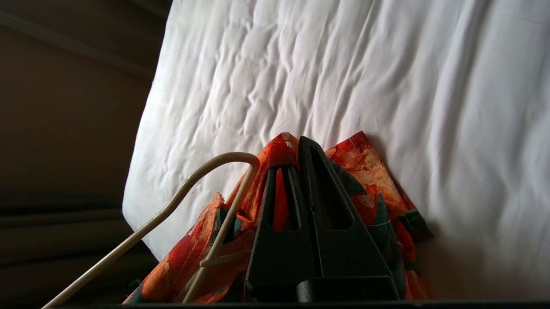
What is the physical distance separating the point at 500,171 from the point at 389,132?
0.114 metres

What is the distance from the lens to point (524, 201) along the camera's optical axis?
0.248 m

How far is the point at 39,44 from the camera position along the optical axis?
3.740 ft

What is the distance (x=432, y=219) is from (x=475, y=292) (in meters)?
0.075

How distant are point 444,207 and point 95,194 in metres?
1.650

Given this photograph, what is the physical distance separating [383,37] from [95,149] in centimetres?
151.8

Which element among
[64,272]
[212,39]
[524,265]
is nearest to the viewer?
[524,265]

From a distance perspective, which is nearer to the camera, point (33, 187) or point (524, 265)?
point (524, 265)

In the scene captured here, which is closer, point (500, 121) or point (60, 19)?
point (500, 121)

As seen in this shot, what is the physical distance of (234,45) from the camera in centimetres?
54.8

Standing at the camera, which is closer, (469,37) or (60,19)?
(469,37)

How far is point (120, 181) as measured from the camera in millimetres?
1547

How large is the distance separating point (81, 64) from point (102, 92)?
5.98 inches

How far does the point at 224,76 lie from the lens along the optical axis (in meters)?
0.552

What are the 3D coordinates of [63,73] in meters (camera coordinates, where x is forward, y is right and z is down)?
(1.232, -0.954, -0.373)

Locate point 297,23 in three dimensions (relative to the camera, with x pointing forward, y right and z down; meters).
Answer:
(0.449, 0.035, -0.216)

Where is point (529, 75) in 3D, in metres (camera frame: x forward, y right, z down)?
(0.257, 0.238, -0.075)

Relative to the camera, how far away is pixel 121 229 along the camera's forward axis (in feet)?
5.068

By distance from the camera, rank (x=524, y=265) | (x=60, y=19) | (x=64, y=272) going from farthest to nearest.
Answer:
(x=64, y=272) → (x=60, y=19) → (x=524, y=265)

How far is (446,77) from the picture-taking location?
0.302 metres

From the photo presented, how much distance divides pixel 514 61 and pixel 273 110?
307 millimetres

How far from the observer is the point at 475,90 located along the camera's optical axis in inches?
11.15

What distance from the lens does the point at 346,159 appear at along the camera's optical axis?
1.155 ft
